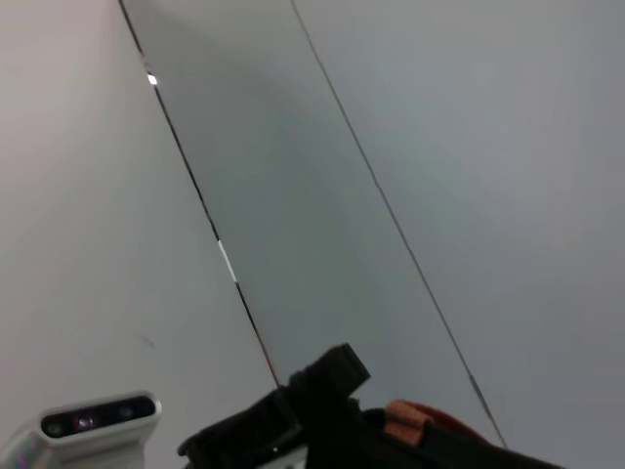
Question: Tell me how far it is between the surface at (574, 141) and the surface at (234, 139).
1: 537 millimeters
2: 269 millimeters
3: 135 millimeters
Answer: 1

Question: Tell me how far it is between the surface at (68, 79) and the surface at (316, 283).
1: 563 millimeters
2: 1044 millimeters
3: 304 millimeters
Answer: 1

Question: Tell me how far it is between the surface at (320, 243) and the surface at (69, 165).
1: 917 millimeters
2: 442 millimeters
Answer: 2

